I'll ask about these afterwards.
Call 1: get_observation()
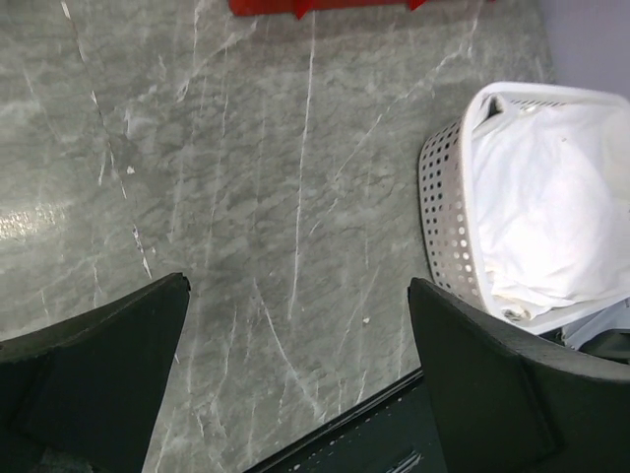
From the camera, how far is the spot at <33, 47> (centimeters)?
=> Approximately 25.7 centimeters.
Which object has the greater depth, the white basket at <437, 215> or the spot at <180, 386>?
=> The white basket at <437, 215> is further away.
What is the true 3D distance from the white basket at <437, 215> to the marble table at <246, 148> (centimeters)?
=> Around 19.2 centimeters, point to point.
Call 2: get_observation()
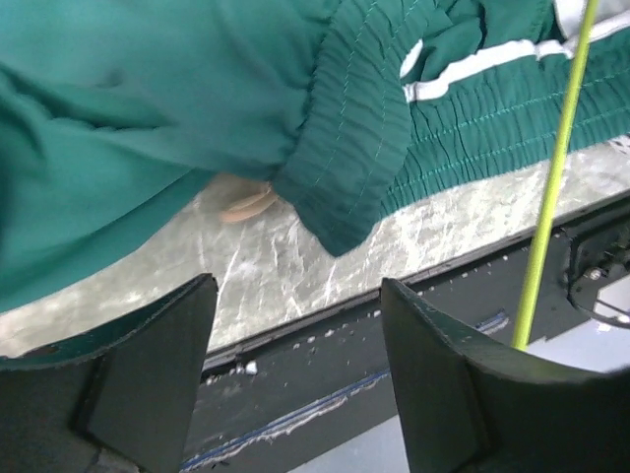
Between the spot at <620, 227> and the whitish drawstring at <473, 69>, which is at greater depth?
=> The spot at <620, 227> is farther.
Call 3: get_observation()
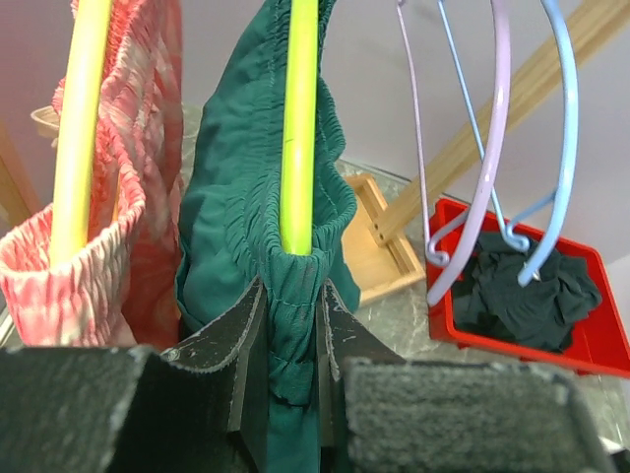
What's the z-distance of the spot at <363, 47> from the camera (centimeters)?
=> Its depth is about 64.3 centimeters.
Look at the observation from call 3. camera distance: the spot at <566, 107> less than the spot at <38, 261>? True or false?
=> false
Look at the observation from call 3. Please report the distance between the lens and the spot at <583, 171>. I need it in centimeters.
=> 76.9 centimeters.
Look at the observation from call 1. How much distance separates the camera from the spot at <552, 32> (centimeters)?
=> Close to 57.9 centimeters.
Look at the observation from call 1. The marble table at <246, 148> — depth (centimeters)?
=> 32.5 centimeters.
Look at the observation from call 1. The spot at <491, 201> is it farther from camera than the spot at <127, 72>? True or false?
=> true
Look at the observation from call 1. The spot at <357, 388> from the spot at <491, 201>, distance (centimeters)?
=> Straight line: 22.4 centimeters.
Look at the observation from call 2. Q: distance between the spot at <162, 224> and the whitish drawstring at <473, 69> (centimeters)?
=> About 17.0 centimeters.
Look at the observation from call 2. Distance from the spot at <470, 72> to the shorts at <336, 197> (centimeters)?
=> roughly 10.5 centimeters
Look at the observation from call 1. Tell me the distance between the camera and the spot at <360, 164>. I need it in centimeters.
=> Around 38.0 centimeters.
